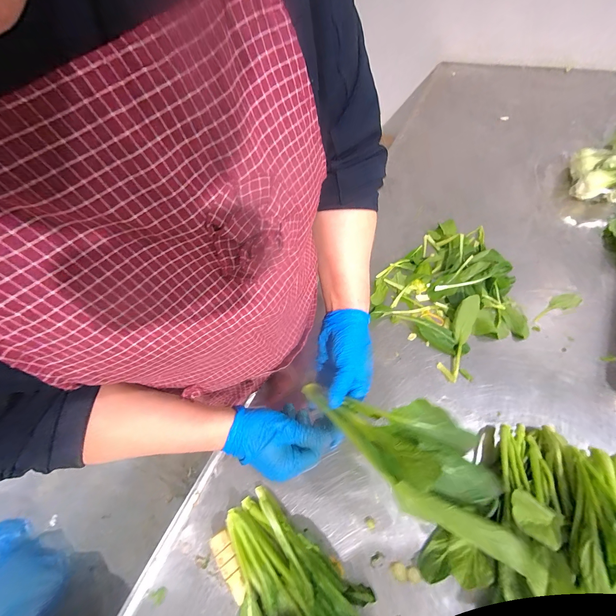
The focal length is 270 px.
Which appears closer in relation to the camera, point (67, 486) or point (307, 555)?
point (307, 555)

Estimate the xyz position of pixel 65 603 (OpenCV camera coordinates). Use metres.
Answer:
(-0.852, 1.038, 0.931)

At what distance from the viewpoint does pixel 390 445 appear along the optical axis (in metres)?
0.276

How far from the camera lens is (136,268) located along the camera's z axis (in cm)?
15.9

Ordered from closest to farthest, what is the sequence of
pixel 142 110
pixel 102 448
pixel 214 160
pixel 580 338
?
pixel 142 110 → pixel 214 160 → pixel 102 448 → pixel 580 338

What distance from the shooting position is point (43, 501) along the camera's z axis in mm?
1153

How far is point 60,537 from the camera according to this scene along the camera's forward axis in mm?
1073

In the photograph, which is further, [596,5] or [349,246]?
[596,5]

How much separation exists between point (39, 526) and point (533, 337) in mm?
1835

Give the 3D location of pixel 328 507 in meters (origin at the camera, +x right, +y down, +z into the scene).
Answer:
(0.030, 0.289, 0.386)

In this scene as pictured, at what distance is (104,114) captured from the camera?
0.113 m

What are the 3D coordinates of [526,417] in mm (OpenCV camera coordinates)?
(342, 171, 414)

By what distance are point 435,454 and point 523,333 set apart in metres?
0.364

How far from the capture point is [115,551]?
41.95 inches

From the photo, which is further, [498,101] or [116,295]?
[498,101]

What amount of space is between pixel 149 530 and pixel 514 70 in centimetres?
244.6

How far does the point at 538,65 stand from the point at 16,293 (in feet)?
5.850

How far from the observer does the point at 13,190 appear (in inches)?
4.33

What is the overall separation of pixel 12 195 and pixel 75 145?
0.109ft

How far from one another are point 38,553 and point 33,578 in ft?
0.364

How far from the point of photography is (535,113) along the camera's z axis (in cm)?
96.3

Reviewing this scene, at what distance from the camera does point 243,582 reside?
0.322m

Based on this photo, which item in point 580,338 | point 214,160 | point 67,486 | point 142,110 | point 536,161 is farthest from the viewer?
point 67,486
